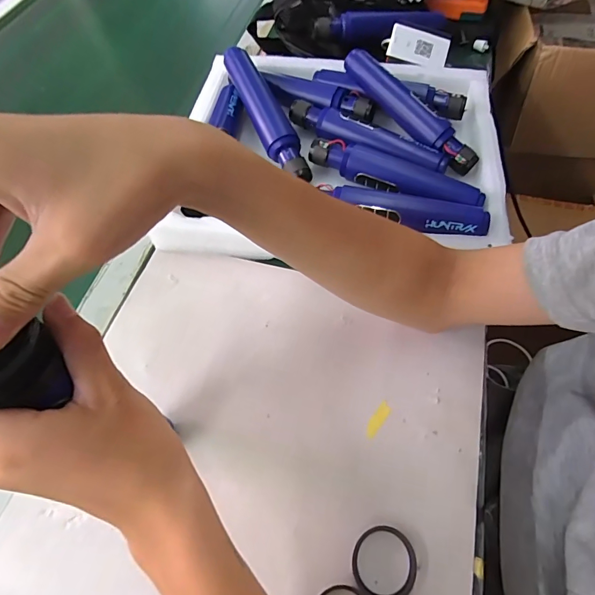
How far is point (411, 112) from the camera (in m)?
0.426
